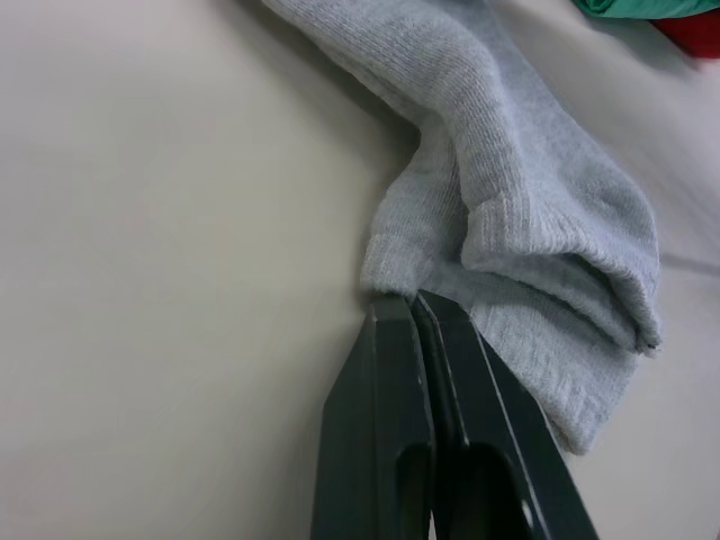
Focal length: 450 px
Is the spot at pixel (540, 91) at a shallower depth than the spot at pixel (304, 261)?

no

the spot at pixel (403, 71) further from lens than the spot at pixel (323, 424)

yes

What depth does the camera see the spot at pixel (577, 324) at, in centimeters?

10.6 cm

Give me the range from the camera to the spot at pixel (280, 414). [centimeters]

8.0 cm

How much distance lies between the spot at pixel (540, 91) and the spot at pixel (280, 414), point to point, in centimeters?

12.0 cm

